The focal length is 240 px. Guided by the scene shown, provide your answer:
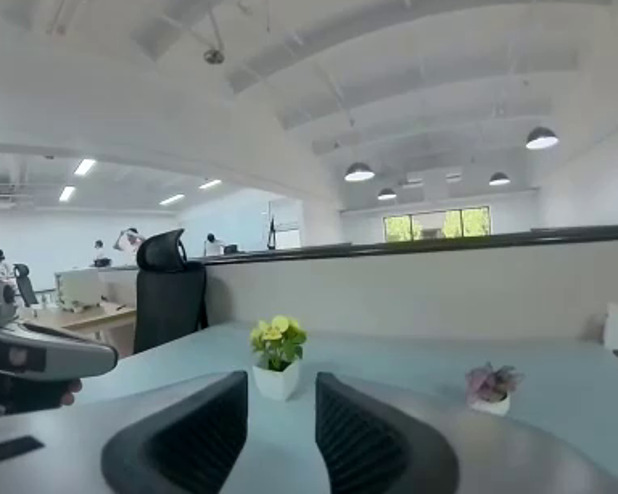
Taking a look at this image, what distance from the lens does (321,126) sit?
181.16 inches

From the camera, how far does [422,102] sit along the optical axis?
152.00 inches

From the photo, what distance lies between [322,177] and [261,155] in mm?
2001

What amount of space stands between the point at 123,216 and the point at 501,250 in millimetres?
6329

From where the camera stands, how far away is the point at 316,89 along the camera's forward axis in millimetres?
3735

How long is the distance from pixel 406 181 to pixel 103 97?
589.1 centimetres

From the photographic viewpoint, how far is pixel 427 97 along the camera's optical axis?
3.720 m

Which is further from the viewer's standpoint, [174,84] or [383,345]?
[174,84]

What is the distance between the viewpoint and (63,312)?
3.458ft

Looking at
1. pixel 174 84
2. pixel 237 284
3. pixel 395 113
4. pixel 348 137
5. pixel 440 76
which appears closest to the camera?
pixel 237 284

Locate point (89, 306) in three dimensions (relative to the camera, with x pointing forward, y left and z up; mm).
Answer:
(1226, 1467, -396)

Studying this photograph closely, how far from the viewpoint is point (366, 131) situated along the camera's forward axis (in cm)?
471.9

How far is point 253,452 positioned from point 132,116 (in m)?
3.386

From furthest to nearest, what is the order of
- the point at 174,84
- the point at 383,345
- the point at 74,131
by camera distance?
the point at 174,84, the point at 74,131, the point at 383,345

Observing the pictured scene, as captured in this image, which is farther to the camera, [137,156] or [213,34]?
[137,156]

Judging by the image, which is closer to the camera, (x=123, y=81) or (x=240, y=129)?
(x=123, y=81)

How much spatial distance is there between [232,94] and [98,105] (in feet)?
6.968

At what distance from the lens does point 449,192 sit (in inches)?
207.75

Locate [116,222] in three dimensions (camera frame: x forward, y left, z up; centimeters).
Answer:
(450.4, 432.3, 58.1)

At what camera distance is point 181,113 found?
2.826 meters

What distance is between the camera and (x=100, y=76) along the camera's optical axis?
1.841 metres

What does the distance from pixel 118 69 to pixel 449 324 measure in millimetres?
3765

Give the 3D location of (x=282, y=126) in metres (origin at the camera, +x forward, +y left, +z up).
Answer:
(4.621, 0.507, 2.457)
